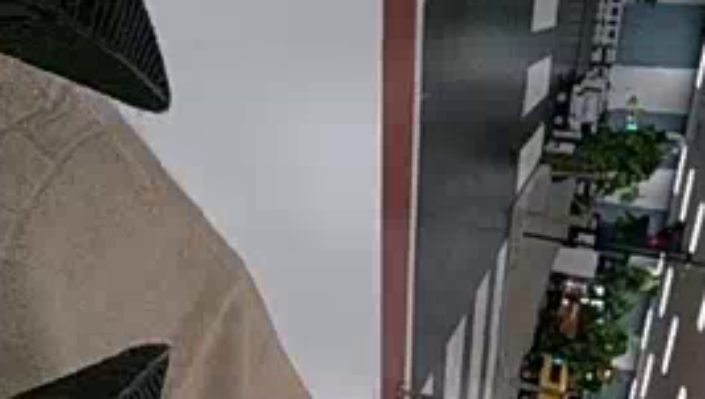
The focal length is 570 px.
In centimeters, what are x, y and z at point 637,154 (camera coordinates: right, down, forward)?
(444.5, -70.2, 868.7)

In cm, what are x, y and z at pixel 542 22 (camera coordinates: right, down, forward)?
(222.0, -205.9, 663.0)

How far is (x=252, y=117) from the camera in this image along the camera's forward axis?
0.41 m

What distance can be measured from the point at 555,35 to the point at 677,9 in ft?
21.21

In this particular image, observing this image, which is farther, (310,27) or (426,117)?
(426,117)

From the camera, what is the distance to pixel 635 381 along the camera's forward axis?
1126.9cm

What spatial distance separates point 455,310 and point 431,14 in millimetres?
2475

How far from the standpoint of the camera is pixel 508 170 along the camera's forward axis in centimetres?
609.8

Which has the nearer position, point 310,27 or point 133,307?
point 133,307

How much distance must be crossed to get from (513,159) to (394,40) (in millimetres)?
3764

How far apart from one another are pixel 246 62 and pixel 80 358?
212 millimetres

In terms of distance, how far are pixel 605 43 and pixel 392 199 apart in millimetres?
11478

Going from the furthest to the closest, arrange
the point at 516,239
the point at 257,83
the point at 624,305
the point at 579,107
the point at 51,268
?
the point at 624,305 > the point at 579,107 > the point at 516,239 > the point at 257,83 > the point at 51,268

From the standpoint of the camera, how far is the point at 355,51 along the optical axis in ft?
1.70

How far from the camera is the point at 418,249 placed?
11.941ft

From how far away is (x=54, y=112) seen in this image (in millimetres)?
270

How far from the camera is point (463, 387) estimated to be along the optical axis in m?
5.42

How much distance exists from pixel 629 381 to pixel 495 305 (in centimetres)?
694.2

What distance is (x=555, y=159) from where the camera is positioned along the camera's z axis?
839.5 cm

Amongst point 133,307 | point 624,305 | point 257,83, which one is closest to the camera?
point 133,307

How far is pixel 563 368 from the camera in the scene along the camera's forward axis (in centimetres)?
957.2

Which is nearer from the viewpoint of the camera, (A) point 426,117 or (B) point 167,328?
(B) point 167,328

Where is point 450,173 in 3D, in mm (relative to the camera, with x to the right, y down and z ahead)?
(703, -187, 4075)
